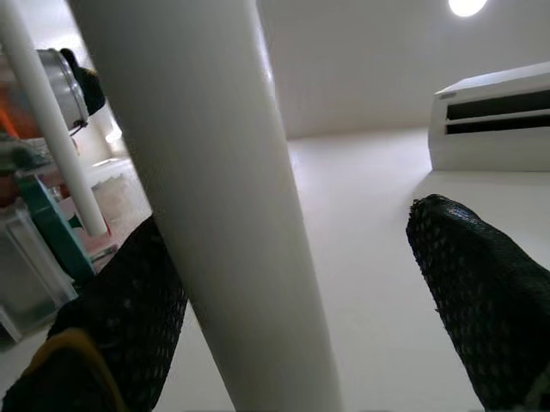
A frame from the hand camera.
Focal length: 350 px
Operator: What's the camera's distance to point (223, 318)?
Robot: 7.6cm
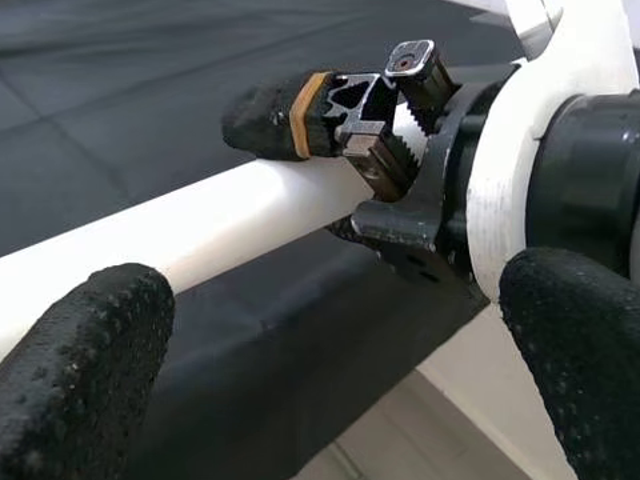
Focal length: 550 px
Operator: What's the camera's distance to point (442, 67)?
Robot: 13.7cm
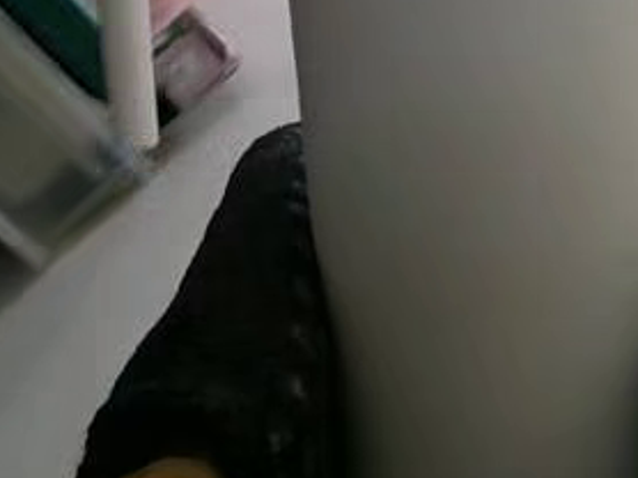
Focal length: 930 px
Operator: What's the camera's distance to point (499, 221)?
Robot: 6.1cm
